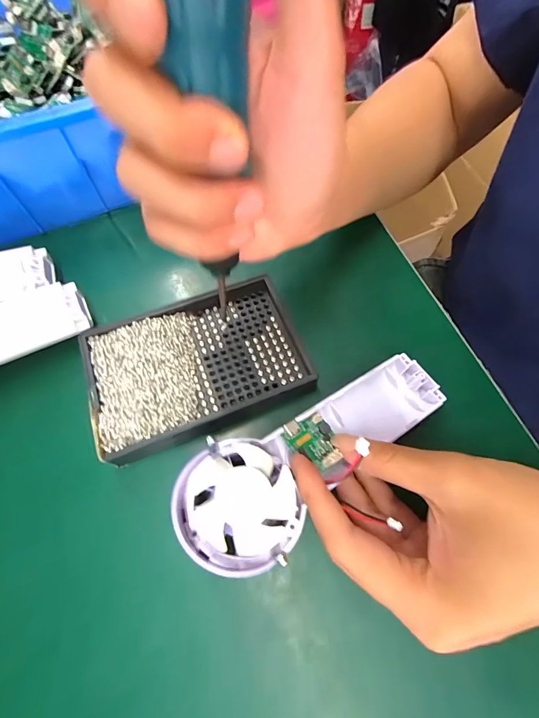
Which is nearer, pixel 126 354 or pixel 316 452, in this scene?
pixel 316 452

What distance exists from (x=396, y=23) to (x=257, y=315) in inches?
56.72

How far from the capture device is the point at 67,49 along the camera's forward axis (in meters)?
0.289

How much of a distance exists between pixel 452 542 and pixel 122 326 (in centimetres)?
22.0

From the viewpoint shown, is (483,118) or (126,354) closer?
(126,354)

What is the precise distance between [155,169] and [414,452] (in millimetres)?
164

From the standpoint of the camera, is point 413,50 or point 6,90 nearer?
point 6,90

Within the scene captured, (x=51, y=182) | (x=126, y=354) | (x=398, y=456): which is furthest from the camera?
(x=51, y=182)

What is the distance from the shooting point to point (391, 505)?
18.9 cm

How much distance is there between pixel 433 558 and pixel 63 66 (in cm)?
43.5

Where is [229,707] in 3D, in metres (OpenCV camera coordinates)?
(-0.047, 0.404, 0.377)

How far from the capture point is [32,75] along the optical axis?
285 mm

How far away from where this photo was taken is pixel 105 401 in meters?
0.206

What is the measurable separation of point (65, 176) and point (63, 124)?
4.2 centimetres

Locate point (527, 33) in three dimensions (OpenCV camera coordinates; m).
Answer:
(0.156, -0.197, 0.202)

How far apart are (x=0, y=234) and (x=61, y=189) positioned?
64mm

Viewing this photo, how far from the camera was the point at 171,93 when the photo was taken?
100 mm

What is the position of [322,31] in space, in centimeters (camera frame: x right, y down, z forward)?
(1.8, -11.0, 11.4)

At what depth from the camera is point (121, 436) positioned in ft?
0.646

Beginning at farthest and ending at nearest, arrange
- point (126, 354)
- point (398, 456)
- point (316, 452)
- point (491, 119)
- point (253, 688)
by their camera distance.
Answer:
point (253, 688) → point (491, 119) → point (126, 354) → point (316, 452) → point (398, 456)

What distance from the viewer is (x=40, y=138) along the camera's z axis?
225 mm

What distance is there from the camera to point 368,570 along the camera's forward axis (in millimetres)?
135

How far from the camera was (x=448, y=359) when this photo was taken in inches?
9.74
